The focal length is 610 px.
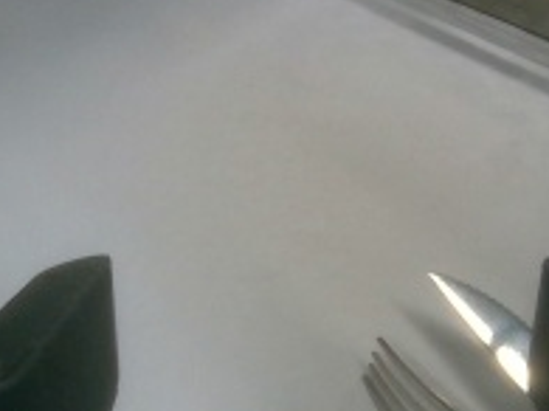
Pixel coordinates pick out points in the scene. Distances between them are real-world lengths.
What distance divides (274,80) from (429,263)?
115 mm

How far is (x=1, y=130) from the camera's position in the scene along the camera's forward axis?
27.8 centimetres

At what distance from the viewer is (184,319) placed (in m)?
0.199

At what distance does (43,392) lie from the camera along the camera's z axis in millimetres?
69

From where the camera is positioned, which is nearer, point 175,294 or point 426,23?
point 175,294

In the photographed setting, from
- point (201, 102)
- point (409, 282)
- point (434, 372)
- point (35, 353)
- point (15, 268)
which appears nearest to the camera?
point (35, 353)

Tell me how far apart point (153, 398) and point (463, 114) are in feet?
0.516

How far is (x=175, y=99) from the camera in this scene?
27.4 cm

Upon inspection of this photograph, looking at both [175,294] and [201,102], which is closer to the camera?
[175,294]

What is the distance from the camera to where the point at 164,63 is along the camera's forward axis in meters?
0.293

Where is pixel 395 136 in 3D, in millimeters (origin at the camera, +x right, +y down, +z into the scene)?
(47, -26, 240)

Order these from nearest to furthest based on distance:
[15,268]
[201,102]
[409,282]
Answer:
[409,282]
[15,268]
[201,102]

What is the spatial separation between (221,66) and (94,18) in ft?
0.288

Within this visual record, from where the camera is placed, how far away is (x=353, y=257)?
0.206 m

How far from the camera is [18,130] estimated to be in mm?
275

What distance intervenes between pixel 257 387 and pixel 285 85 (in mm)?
138

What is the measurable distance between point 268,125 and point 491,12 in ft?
0.360

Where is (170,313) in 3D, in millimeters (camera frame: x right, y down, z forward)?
(-35, 36, 202)

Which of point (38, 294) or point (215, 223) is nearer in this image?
point (38, 294)

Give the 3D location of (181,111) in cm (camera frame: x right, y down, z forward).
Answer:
(-4.0, -4.1, 26.9)

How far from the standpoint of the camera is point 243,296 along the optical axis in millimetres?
202

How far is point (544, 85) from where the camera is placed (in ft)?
0.809

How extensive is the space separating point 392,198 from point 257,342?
0.072 m
